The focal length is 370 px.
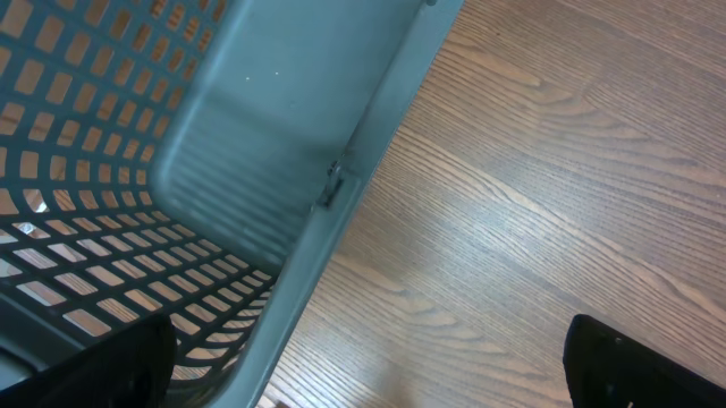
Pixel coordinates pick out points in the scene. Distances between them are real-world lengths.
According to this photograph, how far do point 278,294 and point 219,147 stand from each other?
357 millimetres

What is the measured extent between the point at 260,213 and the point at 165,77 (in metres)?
0.19

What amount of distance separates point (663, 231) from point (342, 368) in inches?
15.39

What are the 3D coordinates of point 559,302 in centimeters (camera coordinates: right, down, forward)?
(21.7, 10.8, 40.8)

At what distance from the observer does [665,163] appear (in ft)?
1.31

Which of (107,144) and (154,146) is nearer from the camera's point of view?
(107,144)

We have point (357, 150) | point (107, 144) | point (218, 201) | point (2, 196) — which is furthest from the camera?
point (218, 201)

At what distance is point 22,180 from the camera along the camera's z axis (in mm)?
308

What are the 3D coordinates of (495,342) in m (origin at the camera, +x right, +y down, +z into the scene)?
(0.147, 0.156, 0.415)

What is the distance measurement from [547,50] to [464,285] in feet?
0.93

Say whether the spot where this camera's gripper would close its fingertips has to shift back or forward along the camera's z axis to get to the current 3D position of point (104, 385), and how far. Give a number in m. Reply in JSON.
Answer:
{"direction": "back", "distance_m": 0.029}

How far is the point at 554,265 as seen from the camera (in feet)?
1.34

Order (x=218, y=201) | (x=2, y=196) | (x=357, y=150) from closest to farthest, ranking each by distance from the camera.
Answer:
1. (x=357, y=150)
2. (x=2, y=196)
3. (x=218, y=201)

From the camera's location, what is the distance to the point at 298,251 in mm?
150

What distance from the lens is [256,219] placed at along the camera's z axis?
17.66 inches

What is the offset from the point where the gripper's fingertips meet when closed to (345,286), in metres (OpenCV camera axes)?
(-0.023, 0.062, 0.343)

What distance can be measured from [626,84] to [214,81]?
483 mm

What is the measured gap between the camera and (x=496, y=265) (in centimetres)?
41.7

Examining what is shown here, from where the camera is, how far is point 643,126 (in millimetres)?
402

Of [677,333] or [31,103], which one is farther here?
[677,333]

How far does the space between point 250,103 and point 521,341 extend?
424 mm

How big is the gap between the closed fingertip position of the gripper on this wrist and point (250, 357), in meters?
0.07

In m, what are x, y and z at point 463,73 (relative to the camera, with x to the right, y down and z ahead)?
(0.114, -0.154, 0.428)

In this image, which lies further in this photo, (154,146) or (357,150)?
(154,146)

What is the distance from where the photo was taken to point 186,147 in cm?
46.3

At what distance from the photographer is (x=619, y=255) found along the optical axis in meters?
0.40

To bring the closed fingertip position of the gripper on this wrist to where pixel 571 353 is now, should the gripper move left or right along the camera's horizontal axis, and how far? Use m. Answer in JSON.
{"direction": "right", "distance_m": 0.052}
